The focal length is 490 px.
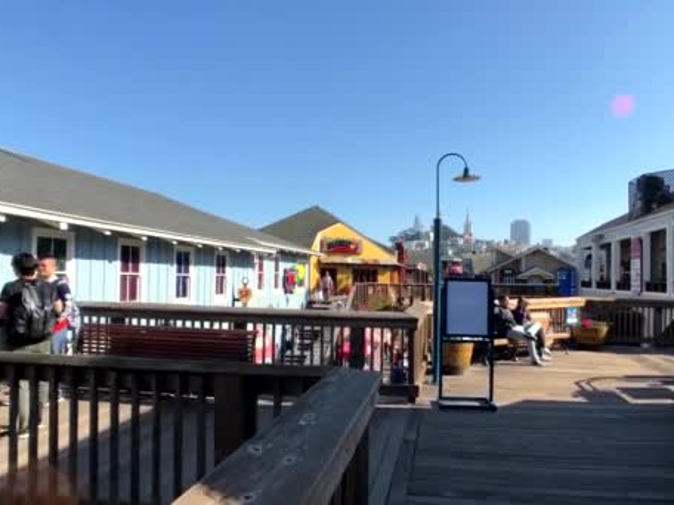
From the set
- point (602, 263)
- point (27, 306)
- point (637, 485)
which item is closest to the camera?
point (637, 485)

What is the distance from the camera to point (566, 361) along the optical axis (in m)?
7.94

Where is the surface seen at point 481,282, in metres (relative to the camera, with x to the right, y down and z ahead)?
(1.55, 0.32, 5.08)

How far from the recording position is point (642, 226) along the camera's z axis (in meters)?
15.6

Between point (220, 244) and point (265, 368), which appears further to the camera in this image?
point (220, 244)

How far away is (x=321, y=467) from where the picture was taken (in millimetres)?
1118

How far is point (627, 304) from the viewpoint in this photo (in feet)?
32.6

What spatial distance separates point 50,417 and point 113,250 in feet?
21.6

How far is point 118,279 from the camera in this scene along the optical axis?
9.23 meters

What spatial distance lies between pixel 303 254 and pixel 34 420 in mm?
17874

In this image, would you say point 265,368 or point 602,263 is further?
point 602,263

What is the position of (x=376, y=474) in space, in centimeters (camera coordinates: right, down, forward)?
(28, 158, 344)

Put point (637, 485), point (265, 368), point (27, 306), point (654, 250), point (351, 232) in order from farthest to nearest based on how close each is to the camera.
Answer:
point (351, 232), point (654, 250), point (27, 306), point (637, 485), point (265, 368)

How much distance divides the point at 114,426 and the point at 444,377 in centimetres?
479

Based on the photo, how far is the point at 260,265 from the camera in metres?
16.7

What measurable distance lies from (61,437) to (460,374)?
4781 mm

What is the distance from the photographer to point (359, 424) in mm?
1561

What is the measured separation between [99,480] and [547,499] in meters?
2.96

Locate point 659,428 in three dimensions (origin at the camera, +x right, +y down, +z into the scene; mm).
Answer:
(2979, 1631, 4229)

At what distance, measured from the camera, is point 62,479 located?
3.31 meters

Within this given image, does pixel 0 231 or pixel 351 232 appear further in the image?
pixel 351 232

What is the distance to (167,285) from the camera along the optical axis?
10.7m

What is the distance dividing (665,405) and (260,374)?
4.90m
